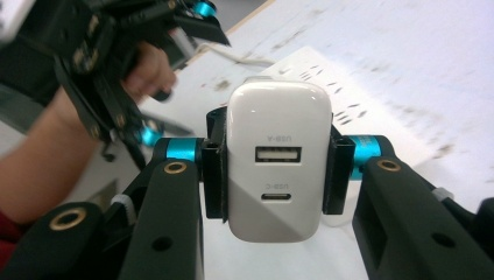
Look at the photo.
- Distance of the white USB charger near x=276, y=117 from the lens?
- roughly 8.6 cm
- Please work out how wide the white USB charger near x=276, y=117 is.
- roughly 3.4 cm
- What's the overall length of the white USB charger near x=276, y=117?
- roughly 6.0 cm
